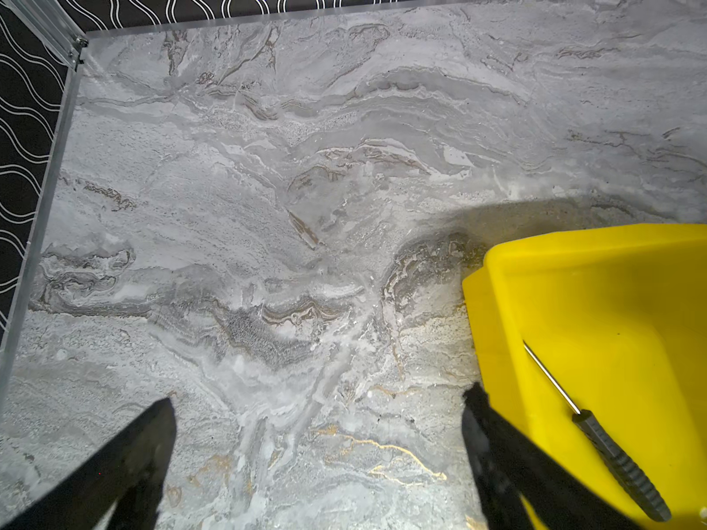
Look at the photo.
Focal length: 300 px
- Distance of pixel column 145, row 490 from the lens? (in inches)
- Somewhere near 3 inches.
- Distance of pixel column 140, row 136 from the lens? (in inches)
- Somewhere near 14 inches.
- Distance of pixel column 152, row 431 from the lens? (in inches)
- Somewhere near 3 inches.
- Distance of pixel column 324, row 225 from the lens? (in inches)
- Somewhere near 13 inches.
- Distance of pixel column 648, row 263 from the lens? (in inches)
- Somewhere near 12 inches.
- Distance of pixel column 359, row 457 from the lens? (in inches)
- Somewhere near 10 inches.
